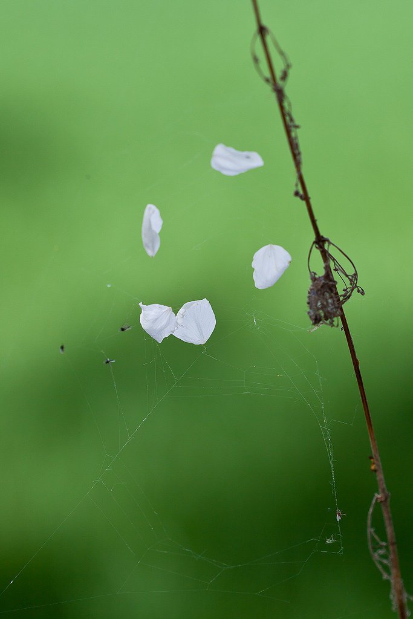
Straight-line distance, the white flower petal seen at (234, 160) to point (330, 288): 4.4 centimeters.
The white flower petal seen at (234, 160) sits 22.0 centimeters from the camera.
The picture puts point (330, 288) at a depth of 22.7 centimeters.
